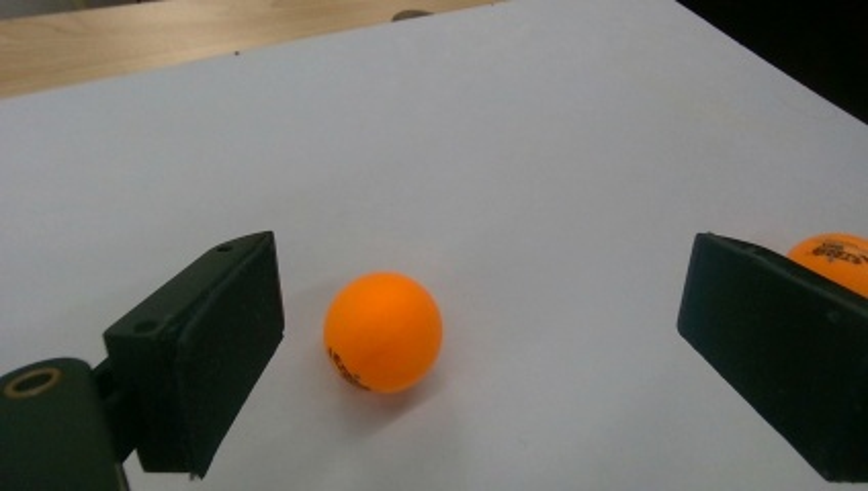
The ball is approximately 4 centimetres in width.
In camera coordinates, the ball has a depth of 14 centimetres.
